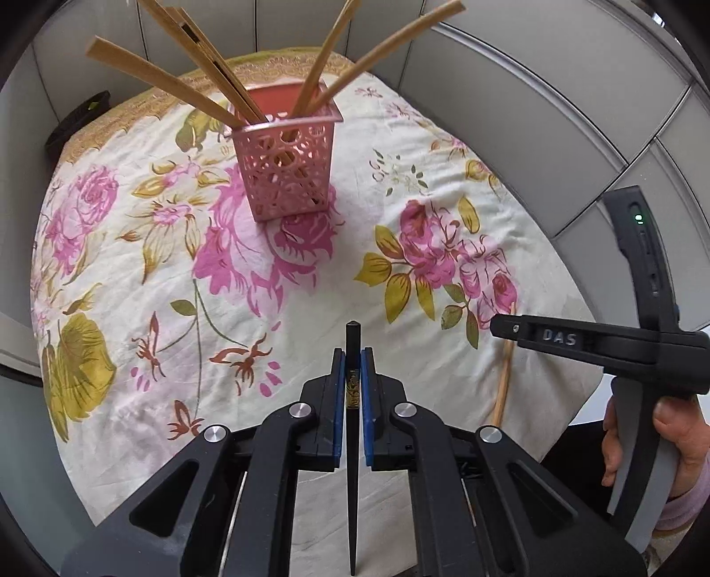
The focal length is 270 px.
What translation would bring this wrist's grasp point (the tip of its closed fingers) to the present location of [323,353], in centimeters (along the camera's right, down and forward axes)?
(-2.3, 1.1, 6.1)

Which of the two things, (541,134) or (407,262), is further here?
(541,134)

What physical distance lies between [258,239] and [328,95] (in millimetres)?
131

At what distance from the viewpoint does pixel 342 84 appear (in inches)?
5.53

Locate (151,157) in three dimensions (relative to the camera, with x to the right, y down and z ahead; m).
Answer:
(-0.259, -0.169, 0.244)

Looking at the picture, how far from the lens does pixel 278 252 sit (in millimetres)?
220

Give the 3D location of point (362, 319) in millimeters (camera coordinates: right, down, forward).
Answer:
(6, 22, 206)

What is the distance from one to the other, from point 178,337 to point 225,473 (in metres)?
0.17

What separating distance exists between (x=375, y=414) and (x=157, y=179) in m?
0.33

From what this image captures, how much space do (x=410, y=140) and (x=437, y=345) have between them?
10.02 inches

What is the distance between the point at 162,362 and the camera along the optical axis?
167 millimetres

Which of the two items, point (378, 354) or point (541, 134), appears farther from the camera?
point (541, 134)

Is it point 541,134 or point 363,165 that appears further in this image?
point 541,134

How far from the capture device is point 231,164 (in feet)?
0.83

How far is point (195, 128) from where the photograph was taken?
27.2 cm

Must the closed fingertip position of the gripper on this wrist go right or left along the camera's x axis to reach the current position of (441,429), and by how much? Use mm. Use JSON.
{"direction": "right", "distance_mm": 23}

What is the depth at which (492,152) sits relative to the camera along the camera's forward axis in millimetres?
642

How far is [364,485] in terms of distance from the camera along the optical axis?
0.509 ft

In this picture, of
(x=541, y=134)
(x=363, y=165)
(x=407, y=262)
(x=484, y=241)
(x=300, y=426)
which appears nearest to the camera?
(x=300, y=426)

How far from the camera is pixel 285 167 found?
0.18 metres

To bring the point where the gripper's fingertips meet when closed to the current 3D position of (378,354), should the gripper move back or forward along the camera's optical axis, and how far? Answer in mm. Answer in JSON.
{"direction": "forward", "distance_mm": 66}

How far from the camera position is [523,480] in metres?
0.04

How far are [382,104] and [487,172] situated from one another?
18.3 centimetres

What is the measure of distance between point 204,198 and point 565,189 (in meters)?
0.74

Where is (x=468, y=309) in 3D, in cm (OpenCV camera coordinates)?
(9.7, 1.7, 22.1)

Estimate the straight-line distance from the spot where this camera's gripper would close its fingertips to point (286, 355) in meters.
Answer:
0.08

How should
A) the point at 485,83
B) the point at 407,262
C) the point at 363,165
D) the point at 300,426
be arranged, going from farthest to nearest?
the point at 485,83, the point at 363,165, the point at 407,262, the point at 300,426
